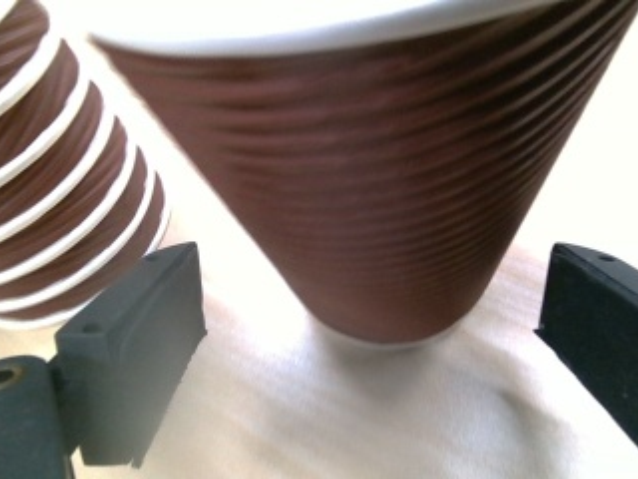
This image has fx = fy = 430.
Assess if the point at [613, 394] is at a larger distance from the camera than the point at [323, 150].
yep
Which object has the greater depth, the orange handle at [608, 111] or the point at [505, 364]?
no orange handle in view
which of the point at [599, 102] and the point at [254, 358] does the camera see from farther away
point at [599, 102]
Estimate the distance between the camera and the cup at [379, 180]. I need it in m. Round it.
0.06
